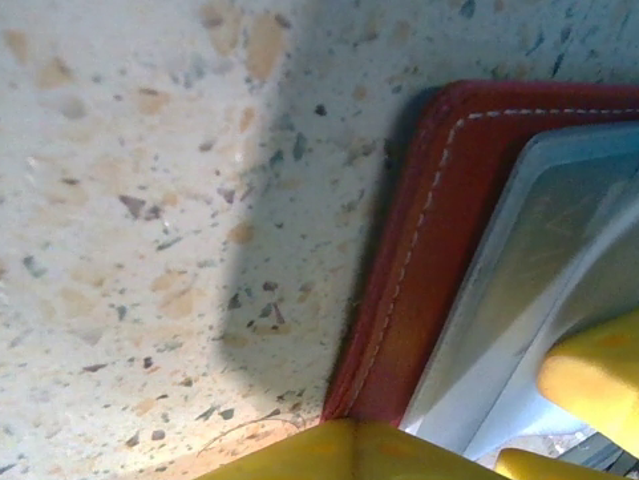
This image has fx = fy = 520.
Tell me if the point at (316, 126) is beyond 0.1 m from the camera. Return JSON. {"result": false}
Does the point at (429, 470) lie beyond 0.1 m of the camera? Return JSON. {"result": false}
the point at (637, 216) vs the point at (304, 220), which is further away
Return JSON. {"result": "point at (637, 216)"}
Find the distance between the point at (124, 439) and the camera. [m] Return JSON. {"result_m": 0.066}
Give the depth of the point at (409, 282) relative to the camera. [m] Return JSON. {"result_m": 0.071}
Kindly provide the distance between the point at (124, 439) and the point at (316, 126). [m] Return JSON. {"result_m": 0.046}
